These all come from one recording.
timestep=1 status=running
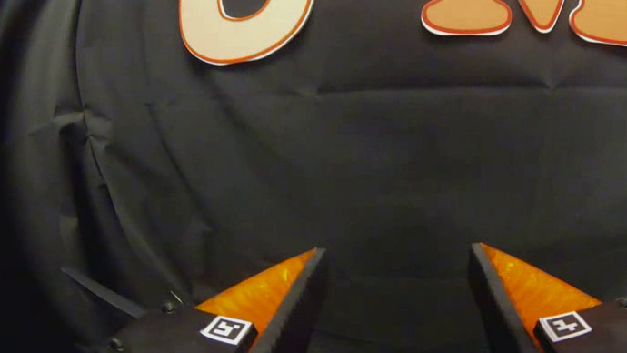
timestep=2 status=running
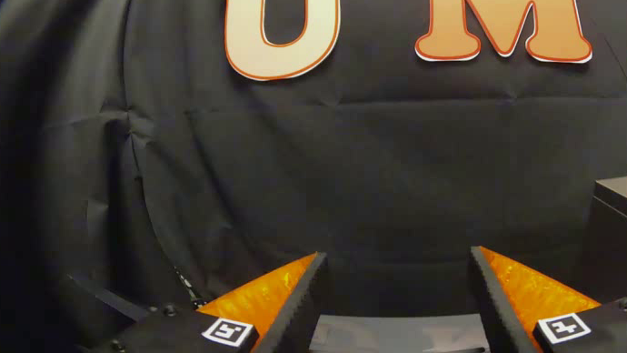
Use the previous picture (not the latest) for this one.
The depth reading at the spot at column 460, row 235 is 16.6 inches.
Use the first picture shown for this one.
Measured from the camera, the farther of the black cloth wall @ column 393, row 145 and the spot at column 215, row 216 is the spot at column 215, row 216.
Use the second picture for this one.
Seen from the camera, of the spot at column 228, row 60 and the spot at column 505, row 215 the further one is the spot at column 228, row 60.
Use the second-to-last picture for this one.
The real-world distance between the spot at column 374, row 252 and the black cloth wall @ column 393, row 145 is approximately 8.8 inches.
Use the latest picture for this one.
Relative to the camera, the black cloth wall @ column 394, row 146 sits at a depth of 20.8 inches.
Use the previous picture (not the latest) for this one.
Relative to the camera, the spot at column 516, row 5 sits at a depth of 9.8 inches.
